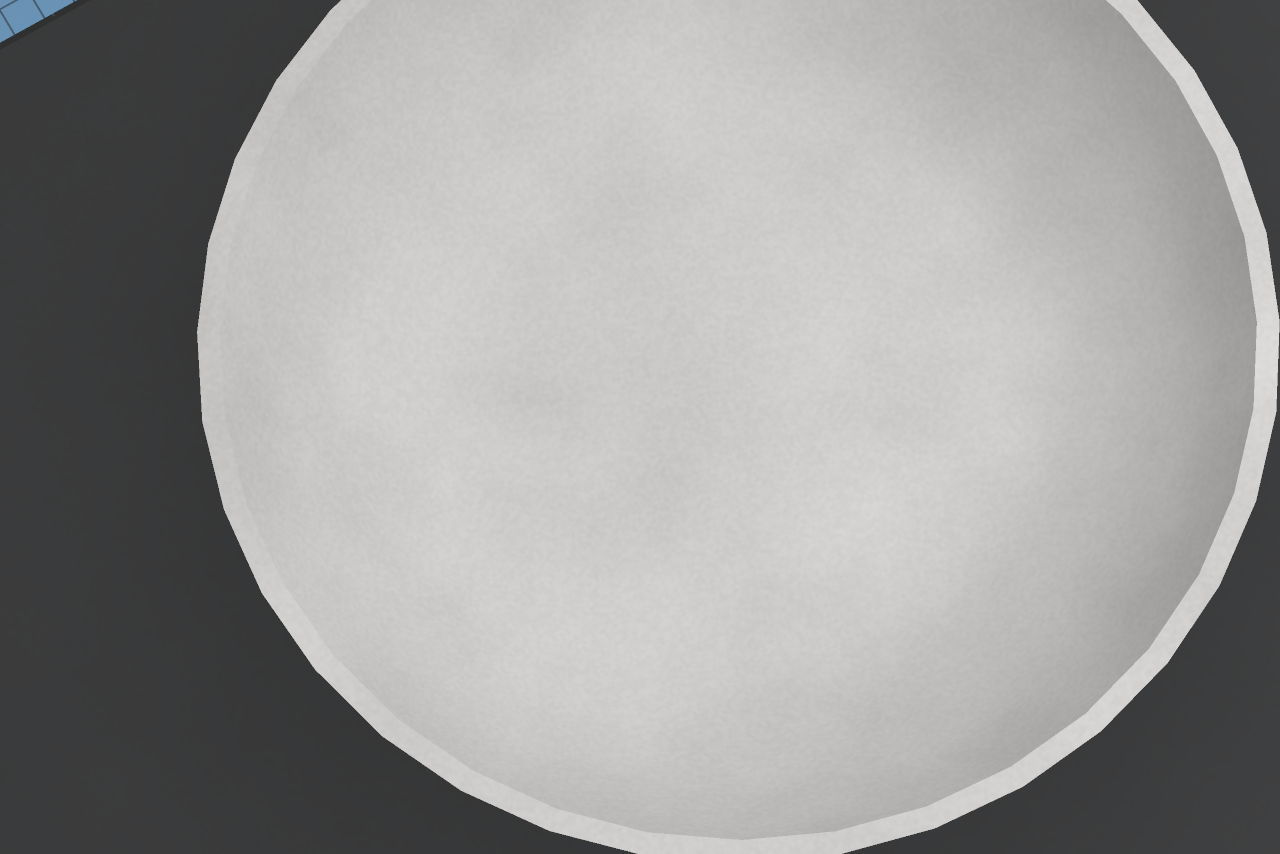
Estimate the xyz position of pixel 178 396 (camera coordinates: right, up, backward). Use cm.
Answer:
(-6.5, 0.4, -52.0)

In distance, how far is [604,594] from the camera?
0.506 metres

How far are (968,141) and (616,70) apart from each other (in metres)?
0.051

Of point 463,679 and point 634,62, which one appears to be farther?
point 634,62

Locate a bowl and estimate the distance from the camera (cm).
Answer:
(738, 396), 51.3 cm

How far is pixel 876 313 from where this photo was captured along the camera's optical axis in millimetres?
516

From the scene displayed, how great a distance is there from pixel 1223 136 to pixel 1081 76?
24mm

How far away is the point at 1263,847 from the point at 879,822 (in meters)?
0.059

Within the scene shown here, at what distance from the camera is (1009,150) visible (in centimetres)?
51.8

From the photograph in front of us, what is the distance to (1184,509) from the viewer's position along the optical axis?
0.490m

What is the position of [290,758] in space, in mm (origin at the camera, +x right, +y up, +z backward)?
(-48, -45, -504)

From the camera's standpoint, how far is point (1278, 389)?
1.693ft

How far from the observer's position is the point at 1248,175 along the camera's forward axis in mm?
525

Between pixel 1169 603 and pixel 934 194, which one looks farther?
pixel 934 194

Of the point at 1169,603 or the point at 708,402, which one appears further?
the point at 708,402

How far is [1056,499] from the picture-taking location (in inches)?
19.87

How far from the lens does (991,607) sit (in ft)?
1.641

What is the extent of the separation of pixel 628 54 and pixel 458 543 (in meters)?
0.074
